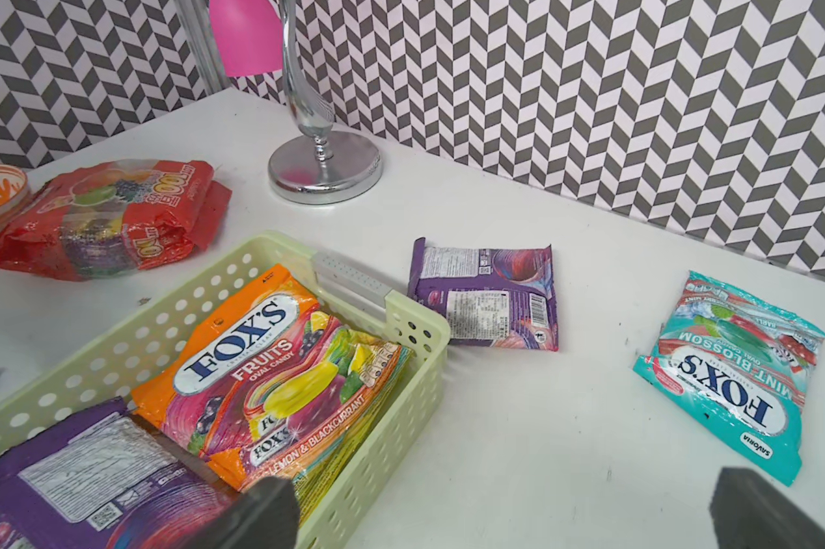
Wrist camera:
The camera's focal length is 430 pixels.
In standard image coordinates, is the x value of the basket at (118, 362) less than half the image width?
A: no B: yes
B
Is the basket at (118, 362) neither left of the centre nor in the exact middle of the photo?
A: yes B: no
B
